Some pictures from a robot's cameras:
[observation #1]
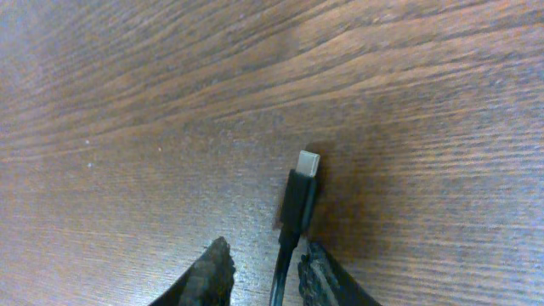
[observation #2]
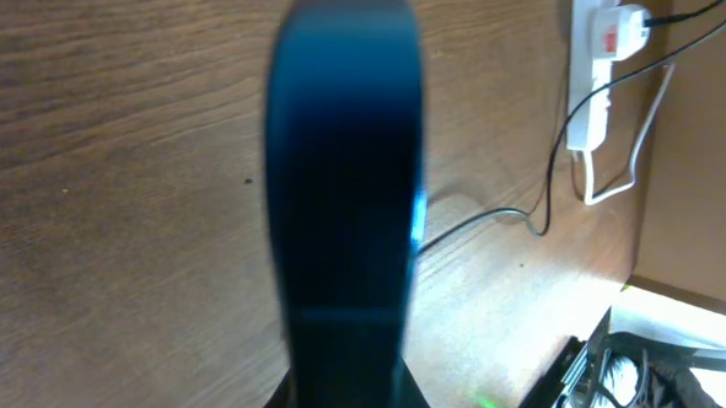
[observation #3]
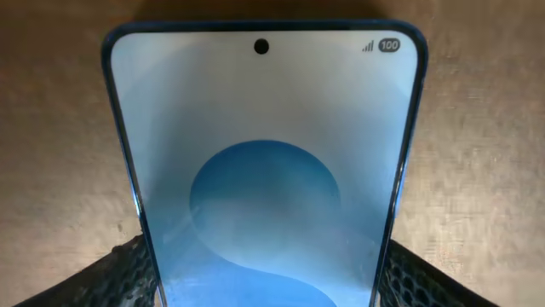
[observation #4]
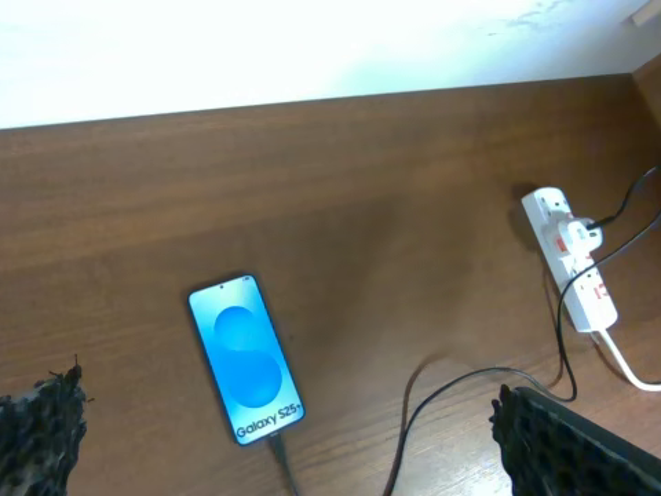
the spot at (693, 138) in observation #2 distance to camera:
719 millimetres.
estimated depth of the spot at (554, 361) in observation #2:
601 millimetres.
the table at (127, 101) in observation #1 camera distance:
142 millimetres.
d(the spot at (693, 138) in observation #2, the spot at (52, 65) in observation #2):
918 millimetres.
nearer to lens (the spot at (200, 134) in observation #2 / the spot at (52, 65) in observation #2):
The spot at (52, 65) in observation #2.
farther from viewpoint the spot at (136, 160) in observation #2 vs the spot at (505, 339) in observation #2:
The spot at (505, 339) in observation #2.
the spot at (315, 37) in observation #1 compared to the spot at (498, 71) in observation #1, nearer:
The spot at (498, 71) in observation #1.
